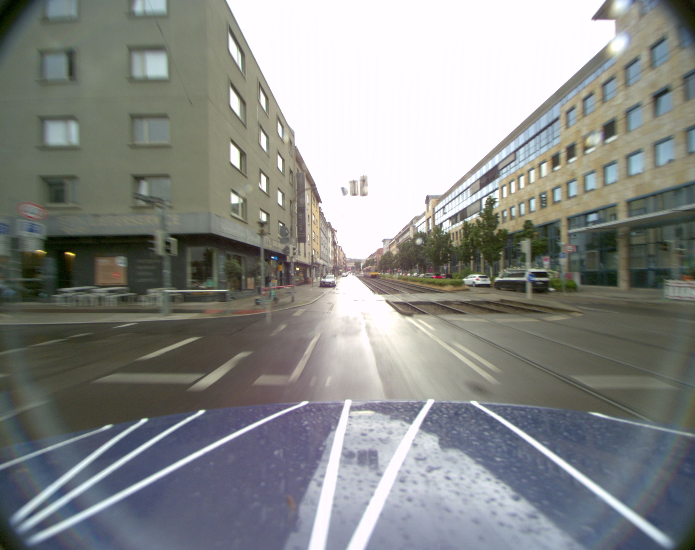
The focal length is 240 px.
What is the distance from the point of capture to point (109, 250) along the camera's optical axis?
12.4 metres

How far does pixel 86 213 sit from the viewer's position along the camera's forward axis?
1183 centimetres

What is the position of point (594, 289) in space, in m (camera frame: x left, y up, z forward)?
(-19.17, -0.93, 19.03)

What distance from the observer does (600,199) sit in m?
20.0

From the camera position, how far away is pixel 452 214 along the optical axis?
4923 cm

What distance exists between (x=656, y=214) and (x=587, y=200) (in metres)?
7.56

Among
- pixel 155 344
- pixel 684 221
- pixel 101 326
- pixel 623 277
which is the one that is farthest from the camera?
pixel 623 277

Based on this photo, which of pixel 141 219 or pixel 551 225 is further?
pixel 551 225

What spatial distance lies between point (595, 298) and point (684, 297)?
335 cm

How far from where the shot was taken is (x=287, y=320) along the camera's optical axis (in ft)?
29.2

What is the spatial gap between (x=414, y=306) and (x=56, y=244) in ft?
59.2

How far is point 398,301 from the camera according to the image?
533 inches

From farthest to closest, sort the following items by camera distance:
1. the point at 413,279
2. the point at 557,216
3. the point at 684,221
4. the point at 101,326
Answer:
1. the point at 413,279
2. the point at 557,216
3. the point at 684,221
4. the point at 101,326

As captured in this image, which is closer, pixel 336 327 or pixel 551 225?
pixel 336 327

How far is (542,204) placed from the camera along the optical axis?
2636 cm

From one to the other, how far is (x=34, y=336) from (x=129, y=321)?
2033mm

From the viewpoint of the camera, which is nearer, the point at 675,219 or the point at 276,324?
the point at 276,324

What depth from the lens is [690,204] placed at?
13.0 metres

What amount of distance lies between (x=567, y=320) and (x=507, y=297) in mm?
7505

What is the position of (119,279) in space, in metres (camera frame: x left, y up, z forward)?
(11.71, -0.08, 12.44)

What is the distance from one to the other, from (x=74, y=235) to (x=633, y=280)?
34.7 meters

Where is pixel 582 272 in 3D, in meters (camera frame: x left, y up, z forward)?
(-20.83, 0.49, 21.78)

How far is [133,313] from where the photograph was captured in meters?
9.97
